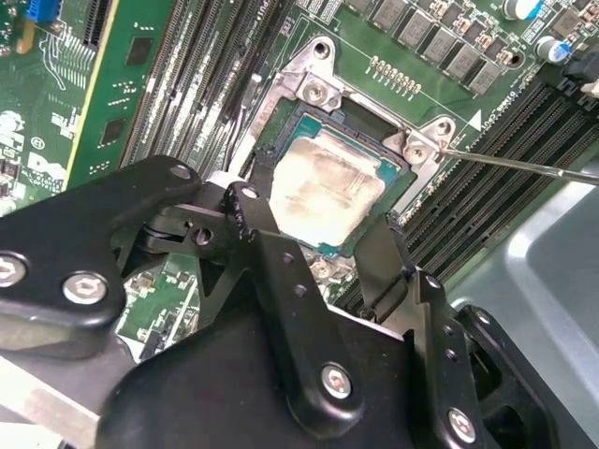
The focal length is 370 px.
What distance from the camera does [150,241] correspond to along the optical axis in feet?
0.311

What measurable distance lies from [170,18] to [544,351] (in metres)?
0.179

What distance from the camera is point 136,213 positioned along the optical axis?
0.082 meters

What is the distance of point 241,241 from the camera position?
0.320ft

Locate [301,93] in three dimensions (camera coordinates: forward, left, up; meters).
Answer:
(0.134, -0.002, 0.047)

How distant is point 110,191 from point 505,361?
0.349 feet

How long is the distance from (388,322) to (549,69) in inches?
4.17

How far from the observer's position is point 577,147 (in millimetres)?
147

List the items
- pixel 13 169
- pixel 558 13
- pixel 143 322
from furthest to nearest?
pixel 143 322 → pixel 13 169 → pixel 558 13

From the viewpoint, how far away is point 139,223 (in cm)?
8.4

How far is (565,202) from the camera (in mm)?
159

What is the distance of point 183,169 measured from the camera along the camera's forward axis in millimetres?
105

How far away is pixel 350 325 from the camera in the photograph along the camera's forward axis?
87mm

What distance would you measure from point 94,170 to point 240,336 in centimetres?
9.8

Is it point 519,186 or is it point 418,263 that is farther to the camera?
point 418,263

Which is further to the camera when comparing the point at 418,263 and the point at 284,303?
the point at 418,263

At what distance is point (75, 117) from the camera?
144 millimetres

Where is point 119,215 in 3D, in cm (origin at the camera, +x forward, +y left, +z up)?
(7.7, 3.7, 0.2)

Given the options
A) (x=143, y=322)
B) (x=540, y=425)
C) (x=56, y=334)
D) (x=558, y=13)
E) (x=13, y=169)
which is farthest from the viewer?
(x=143, y=322)

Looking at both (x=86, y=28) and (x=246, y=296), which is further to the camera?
(x=86, y=28)

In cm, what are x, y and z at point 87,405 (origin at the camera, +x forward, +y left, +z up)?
(5.3, 3.0, -2.6)

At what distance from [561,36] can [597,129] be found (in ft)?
0.136
